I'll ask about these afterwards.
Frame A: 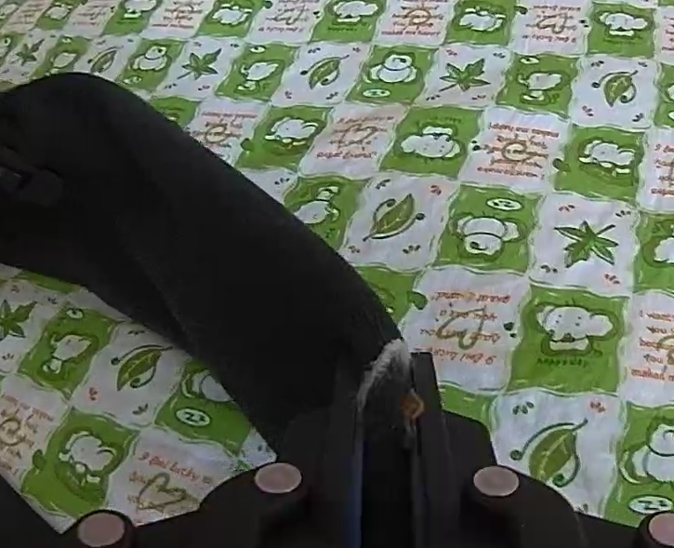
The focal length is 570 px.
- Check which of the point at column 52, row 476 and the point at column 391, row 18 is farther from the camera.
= point at column 391, row 18
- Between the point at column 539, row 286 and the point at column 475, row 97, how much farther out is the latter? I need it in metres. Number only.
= 0.060
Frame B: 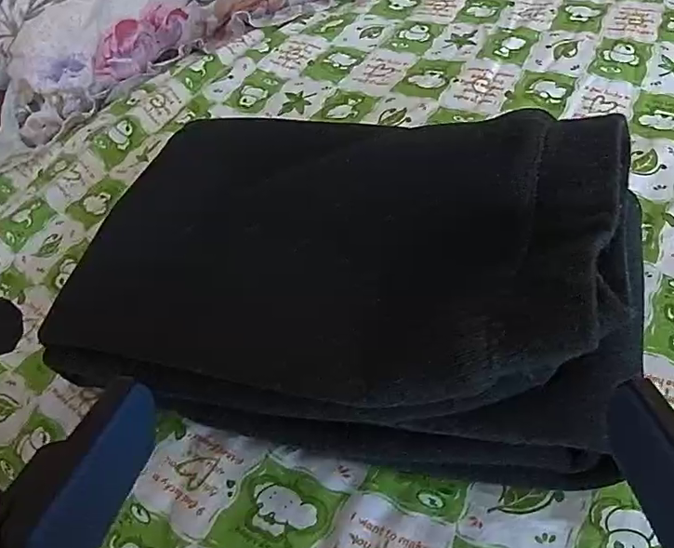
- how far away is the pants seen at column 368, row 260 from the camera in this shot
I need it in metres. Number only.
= 0.197
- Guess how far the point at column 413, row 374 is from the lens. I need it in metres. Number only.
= 0.160
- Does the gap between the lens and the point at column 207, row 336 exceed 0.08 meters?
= Yep
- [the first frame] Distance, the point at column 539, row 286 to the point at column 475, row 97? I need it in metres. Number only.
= 0.114
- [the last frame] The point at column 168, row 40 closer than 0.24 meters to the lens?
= Nope
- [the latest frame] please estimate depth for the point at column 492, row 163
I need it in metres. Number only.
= 0.194
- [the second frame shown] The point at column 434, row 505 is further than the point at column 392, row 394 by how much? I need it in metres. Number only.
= 0.027
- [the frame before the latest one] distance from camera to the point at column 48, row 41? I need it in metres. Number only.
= 0.376
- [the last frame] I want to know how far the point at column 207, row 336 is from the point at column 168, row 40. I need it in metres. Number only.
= 0.381
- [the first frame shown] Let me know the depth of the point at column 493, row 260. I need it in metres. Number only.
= 0.230
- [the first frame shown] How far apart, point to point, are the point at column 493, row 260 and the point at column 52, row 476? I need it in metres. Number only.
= 0.204
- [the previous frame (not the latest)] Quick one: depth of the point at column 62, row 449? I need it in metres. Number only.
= 0.212
